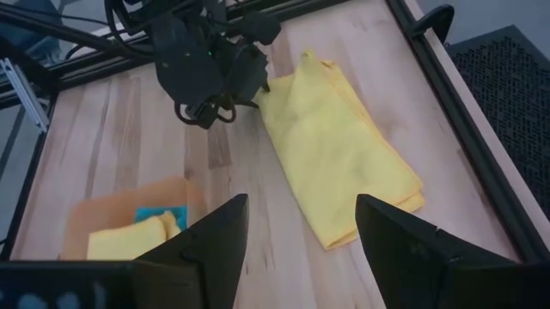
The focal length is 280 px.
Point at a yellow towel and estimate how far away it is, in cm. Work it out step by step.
Position in the image: (340, 162)
Endpoints: (287, 177), (373, 123)
Apparent size = √((373 - 287)² + (177 - 123)²) = 102 px
Physical size ≈ 14.9 cm
Distance from the camera = focal length × physical size / apparent size = 280 × 14.9 / 102 = 40.9 cm
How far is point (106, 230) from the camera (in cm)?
39.5
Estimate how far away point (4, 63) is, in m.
0.54
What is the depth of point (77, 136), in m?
0.55
